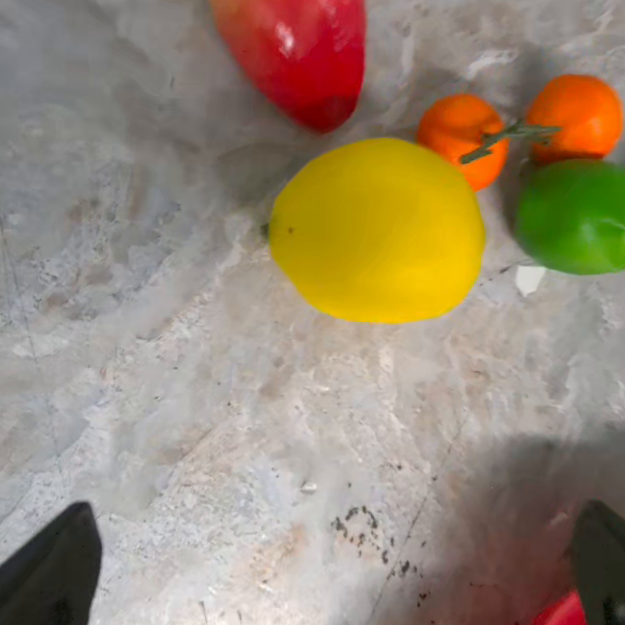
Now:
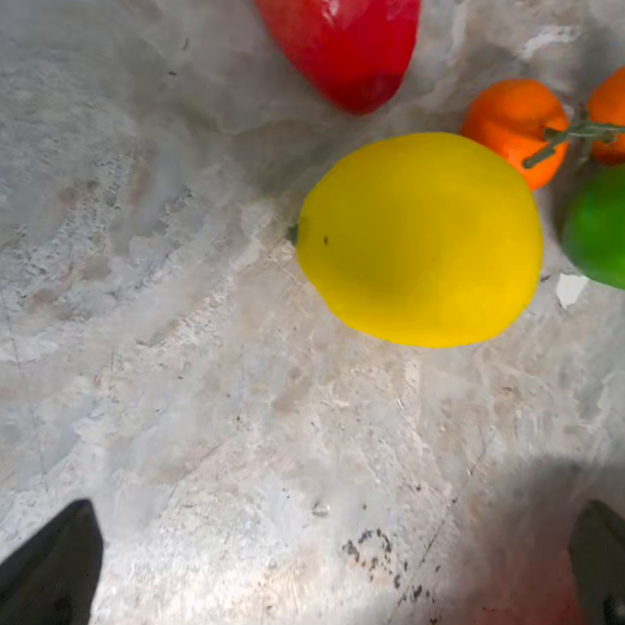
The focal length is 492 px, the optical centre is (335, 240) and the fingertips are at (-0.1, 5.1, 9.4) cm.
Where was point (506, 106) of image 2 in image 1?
[448, 117]
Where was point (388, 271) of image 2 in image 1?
[344, 255]
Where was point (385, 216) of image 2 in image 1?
[340, 207]
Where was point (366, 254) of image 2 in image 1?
[326, 241]
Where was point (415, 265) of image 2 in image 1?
[366, 248]
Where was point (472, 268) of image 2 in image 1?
[415, 246]
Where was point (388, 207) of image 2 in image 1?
[341, 201]
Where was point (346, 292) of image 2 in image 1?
[311, 276]
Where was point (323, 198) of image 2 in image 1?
[287, 198]
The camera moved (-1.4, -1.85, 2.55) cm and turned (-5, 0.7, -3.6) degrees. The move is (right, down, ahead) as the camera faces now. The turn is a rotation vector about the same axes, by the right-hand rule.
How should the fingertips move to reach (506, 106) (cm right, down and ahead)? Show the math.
In image 1: (448, 117)
Lens distortion: small
Without the rotation = (448, 117) rotated by (5, -0.7, 3.6) degrees = (454, 78)
Shift in x = 454 - 506 = -52 px
Pixels from centre = 454 - 335 = 119 px
Depth = (focal length * move right - pixels from centre * move ahead) / shift = (492 * (-1.4) - 119 * 2.55) / (-52) = (-688.8 - 303.45) / (-52) = -992.25 / (-52) = 19.1 cm
Right of the camera: about 6.7 cm
Down from the camera: about -4.9 cm
Offset = (right, down, depth) - fingertips = (6.7, -4.9, 19.1) - (-0.1, 5.1, 9.4) = (6.8, -10.0, 9.7) cm
Between the fingers? no
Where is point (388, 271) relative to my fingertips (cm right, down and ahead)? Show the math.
In image 1: (344, 255)
Lens distortion: small
Without the rotation = (344, 255) rotated by (5, -0.7, 3.6) degrees = (338, 212)
Shift in y = 212 - 271 = -59 px
Pixels from centre = 212 - 240 = -28 px
Depth = (focal length * move down - pixels from centre * move ahead) / shift = (492 * (-1.85) - (-28) * 2.55) / (-59) = (-910.2 - (-71.4)) / (-59) = -838.8 / (-59) = 14.2 cm
Right of the camera = (x - centre x) * depth / focal length = (388 - 335) * 14.2 / 492 = 1.5 cm
Down from the camera = (y - centre y) * depth / focal length = (271 - 240) * 14.2 / 492 = 0.9 cm
Offset = (right, down, depth) - fingertips = (1.5, 0.9, 14.2) - (-0.1, 5.1, 9.4) = (1.6, -4.2, 4.8) cm
Between the fingers? no
